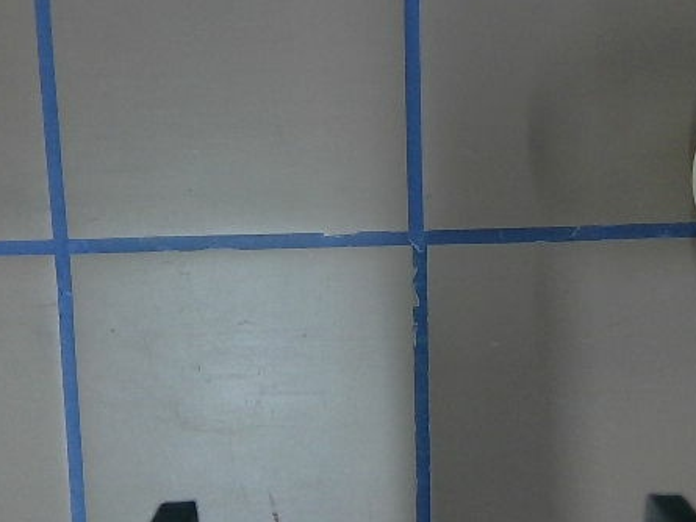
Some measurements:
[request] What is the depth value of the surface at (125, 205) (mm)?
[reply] 490 mm
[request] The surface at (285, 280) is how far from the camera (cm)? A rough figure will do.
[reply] 49 cm
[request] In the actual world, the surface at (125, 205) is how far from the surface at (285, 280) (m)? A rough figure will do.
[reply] 0.12 m
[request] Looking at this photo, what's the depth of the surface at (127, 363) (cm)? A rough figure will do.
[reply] 50 cm
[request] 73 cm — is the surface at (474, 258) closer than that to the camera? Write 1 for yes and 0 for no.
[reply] 1
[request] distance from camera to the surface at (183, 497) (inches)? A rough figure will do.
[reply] 20 in
